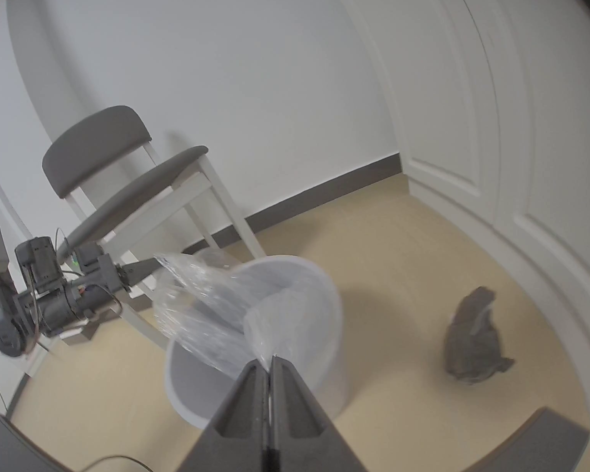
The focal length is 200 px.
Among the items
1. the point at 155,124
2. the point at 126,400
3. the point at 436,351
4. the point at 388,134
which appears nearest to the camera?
the point at 436,351

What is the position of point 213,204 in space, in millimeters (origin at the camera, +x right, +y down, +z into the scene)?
(-377, -154, 873)

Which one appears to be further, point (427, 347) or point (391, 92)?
point (391, 92)

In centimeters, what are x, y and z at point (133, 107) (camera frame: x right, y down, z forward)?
(-65.8, -57.9, 60.0)

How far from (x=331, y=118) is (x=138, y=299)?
1.187 m

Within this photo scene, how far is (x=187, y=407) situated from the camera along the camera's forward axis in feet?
0.427

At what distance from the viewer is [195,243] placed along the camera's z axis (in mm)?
946

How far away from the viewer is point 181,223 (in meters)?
0.887

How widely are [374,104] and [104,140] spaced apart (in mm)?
1017

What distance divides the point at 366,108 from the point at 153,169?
0.808 meters

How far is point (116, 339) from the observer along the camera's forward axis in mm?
663

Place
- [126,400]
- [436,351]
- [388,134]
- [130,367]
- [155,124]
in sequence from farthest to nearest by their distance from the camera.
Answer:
[388,134] > [155,124] > [130,367] > [126,400] > [436,351]

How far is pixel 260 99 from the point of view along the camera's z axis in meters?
0.689

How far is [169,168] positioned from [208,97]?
21.01 inches

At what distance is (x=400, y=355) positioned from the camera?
0.309m

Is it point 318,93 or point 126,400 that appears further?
point 318,93

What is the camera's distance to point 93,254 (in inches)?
6.87

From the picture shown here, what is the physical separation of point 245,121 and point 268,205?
37.6 cm

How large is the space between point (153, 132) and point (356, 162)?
890 mm

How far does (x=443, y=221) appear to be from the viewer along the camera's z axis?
534 mm

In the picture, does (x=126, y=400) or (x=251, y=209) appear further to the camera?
(x=251, y=209)

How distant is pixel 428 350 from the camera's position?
292 mm

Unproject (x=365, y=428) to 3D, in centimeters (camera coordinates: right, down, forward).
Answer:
(12.7, 30.0, 22.5)
